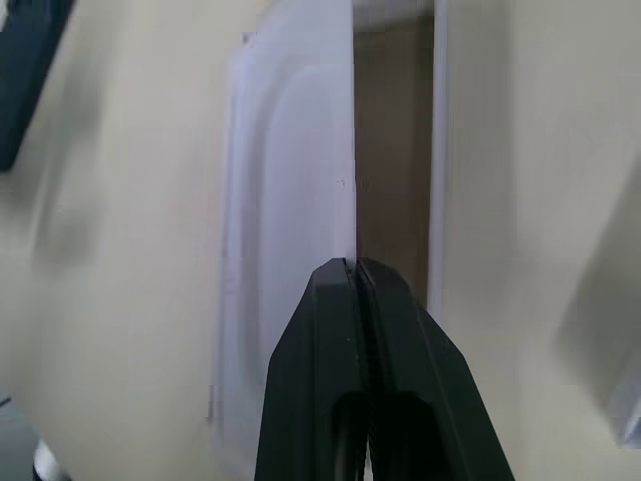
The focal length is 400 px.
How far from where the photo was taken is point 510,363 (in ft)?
0.424

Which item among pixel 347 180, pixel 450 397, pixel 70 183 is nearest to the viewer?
pixel 450 397

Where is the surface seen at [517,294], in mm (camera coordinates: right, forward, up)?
(67, 131, -18)

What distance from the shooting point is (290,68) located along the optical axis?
0.148 metres

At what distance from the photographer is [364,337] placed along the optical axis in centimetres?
6.9

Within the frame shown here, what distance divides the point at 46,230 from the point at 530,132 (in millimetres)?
308

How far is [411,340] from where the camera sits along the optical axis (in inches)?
2.52

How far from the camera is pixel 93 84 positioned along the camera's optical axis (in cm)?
27.5

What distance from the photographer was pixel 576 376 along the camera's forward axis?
11.9 cm

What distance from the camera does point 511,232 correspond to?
135 millimetres

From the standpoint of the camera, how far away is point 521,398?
0.127m

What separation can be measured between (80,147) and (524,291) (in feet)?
0.938

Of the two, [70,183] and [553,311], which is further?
[70,183]

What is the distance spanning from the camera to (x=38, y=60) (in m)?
0.300

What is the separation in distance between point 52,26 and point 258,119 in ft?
0.832

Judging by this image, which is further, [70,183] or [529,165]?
[70,183]

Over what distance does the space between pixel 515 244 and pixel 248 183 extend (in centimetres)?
10.2

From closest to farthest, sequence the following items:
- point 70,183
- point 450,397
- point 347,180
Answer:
point 450,397
point 347,180
point 70,183

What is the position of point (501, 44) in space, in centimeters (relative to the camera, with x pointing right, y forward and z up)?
(6.8, 14.3, 7.2)

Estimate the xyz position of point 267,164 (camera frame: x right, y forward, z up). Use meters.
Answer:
(-0.019, 0.155, 0.029)

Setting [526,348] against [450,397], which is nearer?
[450,397]

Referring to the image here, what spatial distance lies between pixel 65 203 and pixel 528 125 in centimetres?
28.6

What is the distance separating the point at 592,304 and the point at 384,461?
9.5 centimetres
